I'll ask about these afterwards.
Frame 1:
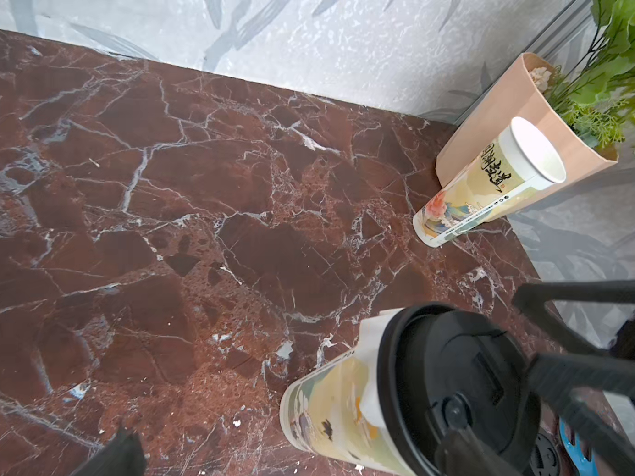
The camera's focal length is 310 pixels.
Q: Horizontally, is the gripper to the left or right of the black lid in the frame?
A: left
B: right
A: A: left
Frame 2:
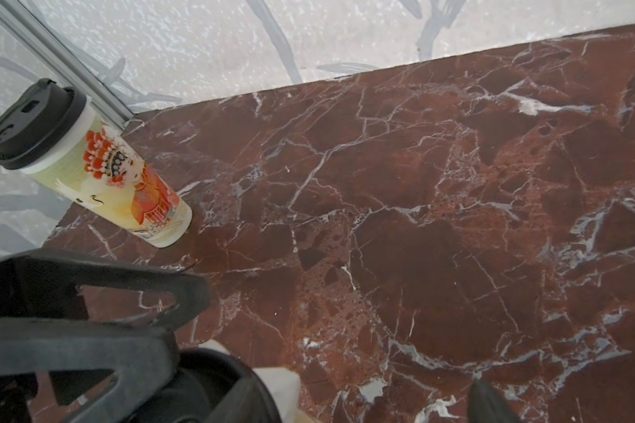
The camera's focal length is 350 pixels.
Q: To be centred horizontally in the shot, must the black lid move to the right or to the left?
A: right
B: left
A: A: right
